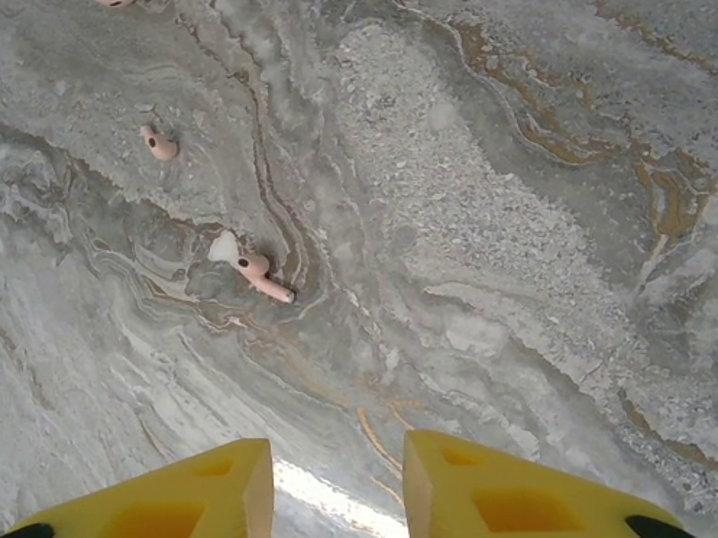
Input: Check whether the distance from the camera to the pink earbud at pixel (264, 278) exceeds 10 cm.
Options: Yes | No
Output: Yes
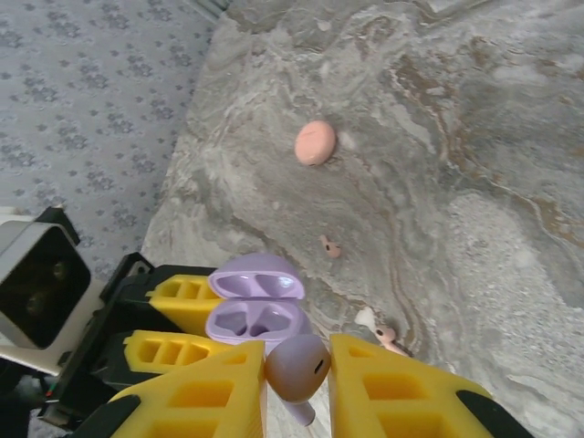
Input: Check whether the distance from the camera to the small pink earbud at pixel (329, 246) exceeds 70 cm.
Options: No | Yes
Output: No
